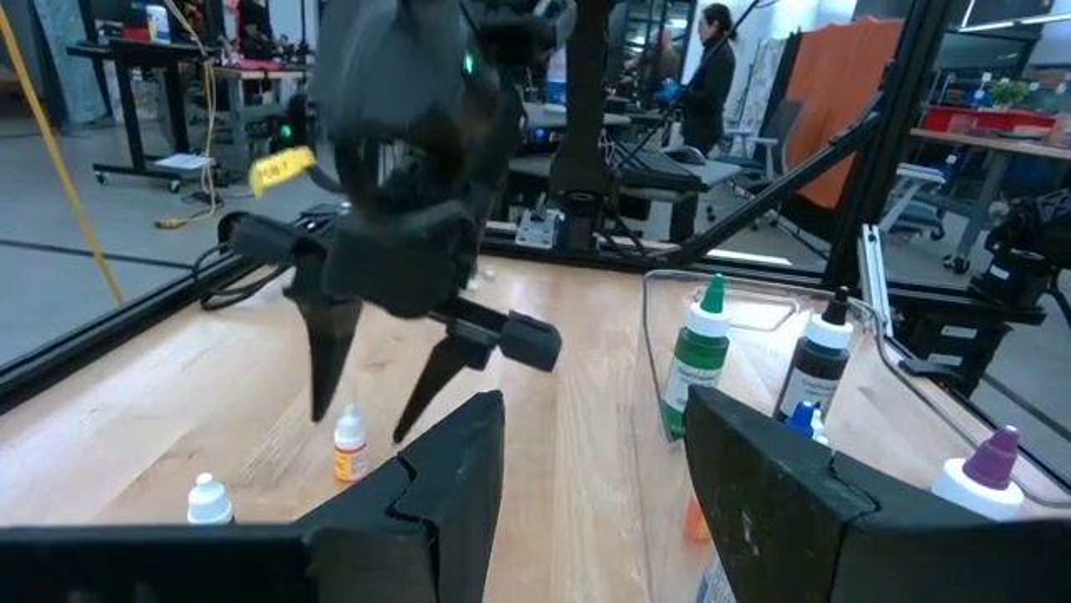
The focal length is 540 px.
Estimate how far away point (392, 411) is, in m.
0.398
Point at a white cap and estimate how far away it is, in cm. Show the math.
Location: (352, 421)
Opposite edges: (349, 406), (349, 449)
Size in the image = 449 - 406 = 43 px
Real size: about 2.5 cm
Depth = focal length * real size / size in the image = 540 * 2.5 / 43 = 31.4 cm
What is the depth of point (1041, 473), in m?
0.414
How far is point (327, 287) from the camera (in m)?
0.238
